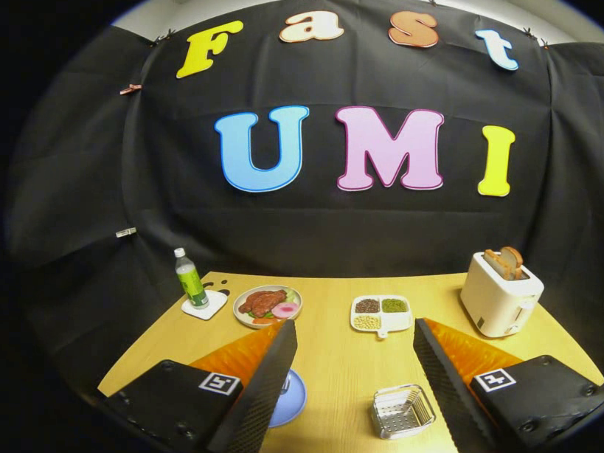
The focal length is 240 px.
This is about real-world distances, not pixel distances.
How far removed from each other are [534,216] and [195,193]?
4.376 ft

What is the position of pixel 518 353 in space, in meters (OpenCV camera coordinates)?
(0.445, 0.331, 0.291)

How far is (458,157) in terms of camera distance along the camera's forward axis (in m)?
0.635

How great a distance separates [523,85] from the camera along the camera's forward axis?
47.4 centimetres

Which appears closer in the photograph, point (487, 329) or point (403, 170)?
point (487, 329)

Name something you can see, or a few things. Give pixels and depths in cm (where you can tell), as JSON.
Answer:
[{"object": "blue plate", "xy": [290, 399], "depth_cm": 33.3}, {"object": "white toaster", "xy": [499, 294], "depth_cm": 35.0}, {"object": "small bottle", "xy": [192, 278], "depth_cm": 64.7}, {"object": "wire cutlery holder", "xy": [402, 411]}, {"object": "white coaster", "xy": [204, 305], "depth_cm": 67.0}, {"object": "tabletop", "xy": [336, 360], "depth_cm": 43.8}]

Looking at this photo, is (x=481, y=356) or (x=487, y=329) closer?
(x=481, y=356)

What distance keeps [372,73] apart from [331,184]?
451mm

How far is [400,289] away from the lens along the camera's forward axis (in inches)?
27.10

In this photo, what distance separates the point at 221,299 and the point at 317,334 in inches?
13.59

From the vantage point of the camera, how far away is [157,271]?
0.958 metres

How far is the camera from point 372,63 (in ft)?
1.960

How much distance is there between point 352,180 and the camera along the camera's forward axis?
0.723 m

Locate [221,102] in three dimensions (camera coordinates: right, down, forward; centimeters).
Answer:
(-31.6, -49.7, 72.6)

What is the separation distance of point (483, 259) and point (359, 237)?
0.403 meters

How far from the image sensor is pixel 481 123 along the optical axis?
22.89 inches

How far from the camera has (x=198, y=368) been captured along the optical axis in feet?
0.254

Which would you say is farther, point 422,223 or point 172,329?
point 422,223
